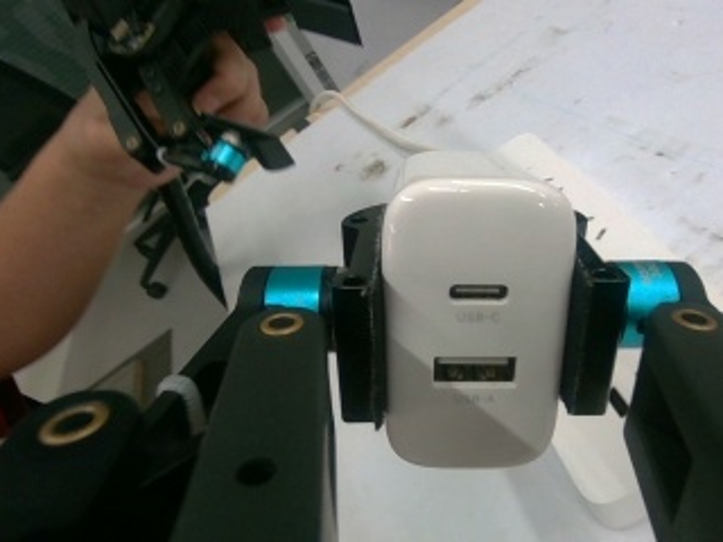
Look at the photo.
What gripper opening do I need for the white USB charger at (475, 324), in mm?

33 mm

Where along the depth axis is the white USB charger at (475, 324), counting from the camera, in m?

The depth is 0.090 m.

